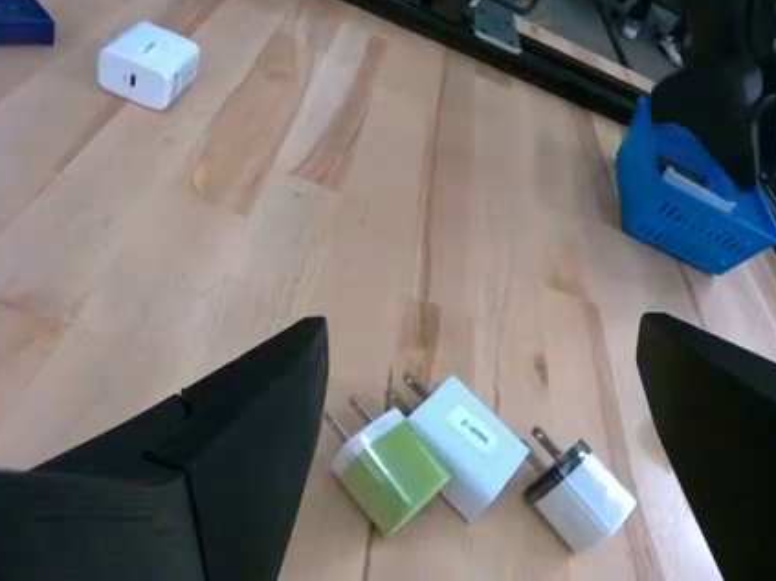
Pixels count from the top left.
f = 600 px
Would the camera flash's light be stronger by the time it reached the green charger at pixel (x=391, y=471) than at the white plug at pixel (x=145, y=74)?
Yes.
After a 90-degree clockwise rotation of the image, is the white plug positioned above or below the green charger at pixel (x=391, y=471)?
Above.
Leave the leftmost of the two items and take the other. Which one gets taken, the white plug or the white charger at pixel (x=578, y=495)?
The white charger.
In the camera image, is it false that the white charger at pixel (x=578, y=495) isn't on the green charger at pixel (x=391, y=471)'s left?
No.
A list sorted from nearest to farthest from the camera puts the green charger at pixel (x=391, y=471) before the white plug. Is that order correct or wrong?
Correct.
